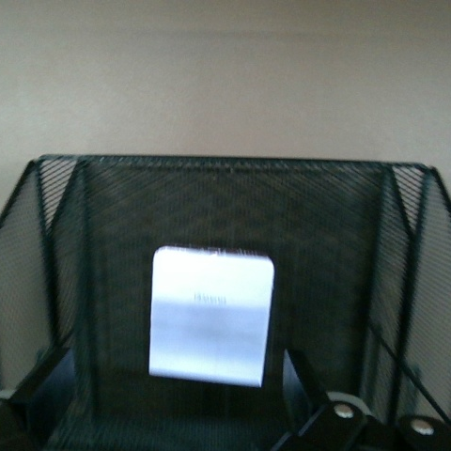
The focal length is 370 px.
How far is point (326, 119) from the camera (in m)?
0.282
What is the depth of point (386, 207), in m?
0.282
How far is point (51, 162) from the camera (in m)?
0.227
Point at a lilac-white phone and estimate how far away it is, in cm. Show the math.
Position in the image: (210, 315)
Opposite edges: (150, 309), (270, 322)
Size in the image = √((270 − 150)² + (322 − 309)²) = 121 px
Physical size ≈ 7.6 cm
Depth = focal length × physical size / size in the image = 370 × 7.6 / 121 = 23.2 cm
